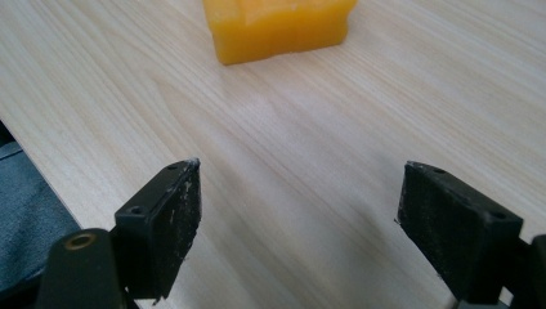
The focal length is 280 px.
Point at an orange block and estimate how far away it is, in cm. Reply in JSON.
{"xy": [277, 23], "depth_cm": 13.1}
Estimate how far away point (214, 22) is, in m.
0.12
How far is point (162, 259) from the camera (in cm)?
6.9
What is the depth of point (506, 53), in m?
0.15
